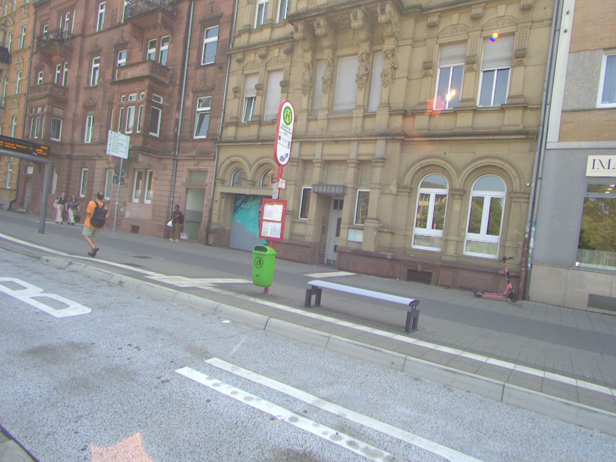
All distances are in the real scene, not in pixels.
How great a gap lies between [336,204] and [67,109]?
20.5m

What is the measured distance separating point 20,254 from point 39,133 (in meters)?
21.2

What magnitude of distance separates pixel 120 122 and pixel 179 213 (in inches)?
267

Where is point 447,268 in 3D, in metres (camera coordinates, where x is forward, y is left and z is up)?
(12.15, -4.56, -1.17)

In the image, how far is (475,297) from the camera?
1043cm

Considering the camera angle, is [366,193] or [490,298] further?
[366,193]

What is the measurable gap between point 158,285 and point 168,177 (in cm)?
1462

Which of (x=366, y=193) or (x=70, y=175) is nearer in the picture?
(x=366, y=193)

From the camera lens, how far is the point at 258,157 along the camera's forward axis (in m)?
17.1

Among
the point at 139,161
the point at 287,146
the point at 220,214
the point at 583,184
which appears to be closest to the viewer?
the point at 287,146

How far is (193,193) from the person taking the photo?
2033 centimetres

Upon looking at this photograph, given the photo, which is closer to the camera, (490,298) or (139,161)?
(490,298)

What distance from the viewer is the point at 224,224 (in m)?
18.6

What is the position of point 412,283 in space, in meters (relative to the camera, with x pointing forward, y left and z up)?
(12.54, -3.51, -1.68)

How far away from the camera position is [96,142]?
81.4 feet

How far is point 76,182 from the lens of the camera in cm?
2604

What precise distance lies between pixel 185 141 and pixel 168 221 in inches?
162

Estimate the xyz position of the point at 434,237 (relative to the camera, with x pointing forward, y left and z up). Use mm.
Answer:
(13001, -4385, -208)

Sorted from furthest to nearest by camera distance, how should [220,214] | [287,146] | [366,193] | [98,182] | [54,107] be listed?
[54,107] → [98,182] → [220,214] → [366,193] → [287,146]

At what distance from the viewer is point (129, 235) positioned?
19.6 m

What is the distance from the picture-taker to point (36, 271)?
774 cm

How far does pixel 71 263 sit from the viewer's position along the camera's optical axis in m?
8.40

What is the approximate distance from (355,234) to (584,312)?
23.6 feet
